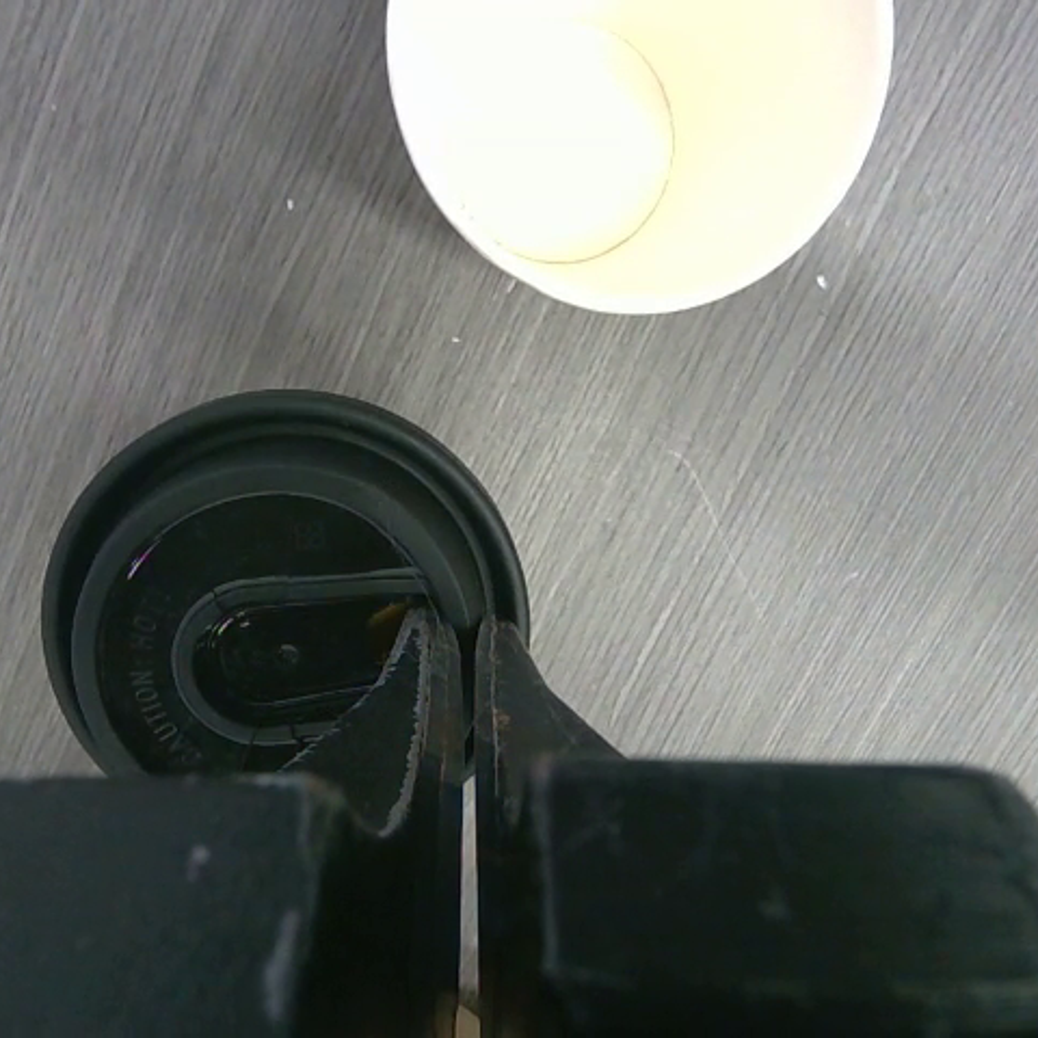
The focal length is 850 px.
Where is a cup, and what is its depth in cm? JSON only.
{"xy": [639, 156], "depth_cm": 23.0}
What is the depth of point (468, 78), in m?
0.22
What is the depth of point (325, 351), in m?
0.24
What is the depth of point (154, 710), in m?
0.15
